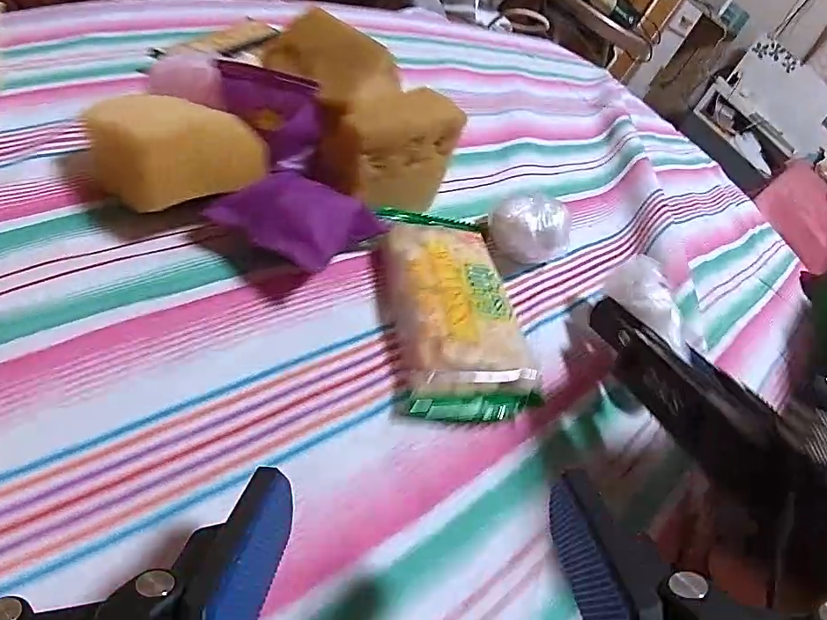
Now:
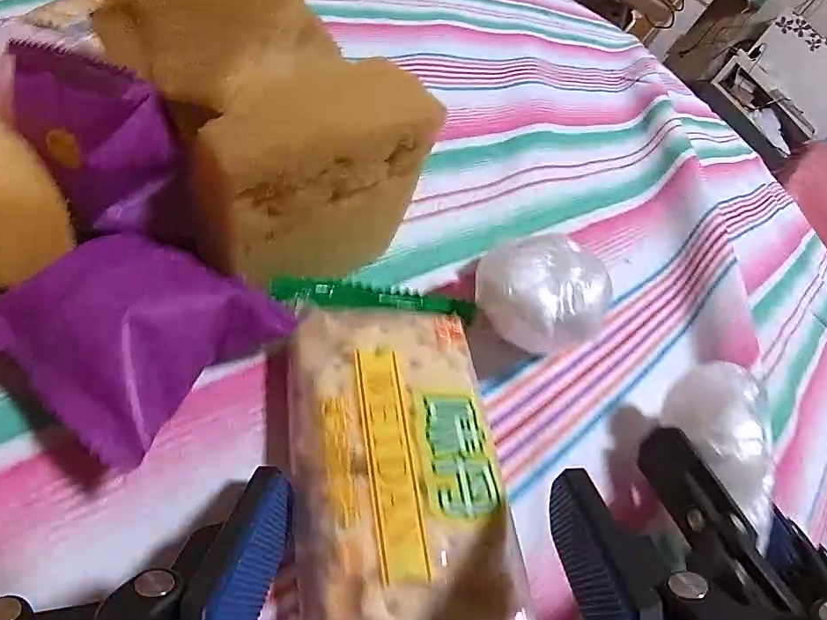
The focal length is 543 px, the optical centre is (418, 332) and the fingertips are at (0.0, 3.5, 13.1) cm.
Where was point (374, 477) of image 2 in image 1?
[442, 294]
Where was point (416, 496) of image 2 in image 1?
[466, 304]
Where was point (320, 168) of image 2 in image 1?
[403, 143]
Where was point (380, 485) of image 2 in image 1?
[446, 298]
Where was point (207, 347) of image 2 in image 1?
[346, 233]
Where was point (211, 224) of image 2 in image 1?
[344, 170]
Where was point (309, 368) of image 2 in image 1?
[399, 249]
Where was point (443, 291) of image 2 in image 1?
[466, 229]
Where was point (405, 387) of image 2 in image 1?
[453, 258]
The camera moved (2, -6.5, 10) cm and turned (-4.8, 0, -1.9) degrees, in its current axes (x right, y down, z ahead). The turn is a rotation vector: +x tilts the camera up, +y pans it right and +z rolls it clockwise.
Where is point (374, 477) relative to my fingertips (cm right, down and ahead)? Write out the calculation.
Same point in image 1: (442, 294)
Lens distortion: small
Without the rotation = (442, 294) rotated by (4.8, 0, 1.9) degrees = (444, 249)
Shift in y = 249 - 477 = -228 px
Pixels from centre = 249 - 332 = -83 px
Depth = (focal length * move down - pixels from centre * move ahead) / shift = (543 * (-6.5) - (-83) * 10) / (-228) = (-3529.5 - (-830)) / (-228) = -2699.5 / (-228) = 11.8 cm
Right of the camera = (x - centre x) * depth / focal length = (374 - 418) * 11.8 / 543 = -1.0 cm
Down from the camera = (y - centre y) * depth / focal length = (477 - 332) * 11.8 / 543 = 3.2 cm
Offset = (right, down, depth) - fingertips = (-1.0, 3.2, 11.8) - (0.0, 3.5, 13.1) = (-1.0, -0.3, -1.3) cm
Between the fingers? yes
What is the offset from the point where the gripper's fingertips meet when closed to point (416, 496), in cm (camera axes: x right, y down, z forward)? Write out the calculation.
Same point in image 1: (466, 304)
Lens distortion: small
Without the rotation = (466, 304) rotated by (4.8, 0, 1.9) degrees = (468, 260)
Shift in y = 260 - 496 = -236 px
Pixels from centre = 260 - 332 = -72 px
Depth = (focal length * move down - pixels from centre * move ahead) / shift = (543 * (-6.5) - (-72) * 10) / (-236) = (-3529.5 - (-720)) / (-236) = -2809.5 / (-236) = 11.9 cm
Right of the camera = (x - centre x) * depth / focal length = (416 - 418) * 11.9 / 543 = 0.0 cm
Down from the camera = (y - centre y) * depth / focal length = (496 - 332) * 11.9 / 543 = 3.6 cm
Offset = (right, down, depth) - fingertips = (0.0, 3.6, 11.9) - (0.0, 3.5, 13.1) = (0.0, 0.1, -1.2) cm
Between the fingers? yes
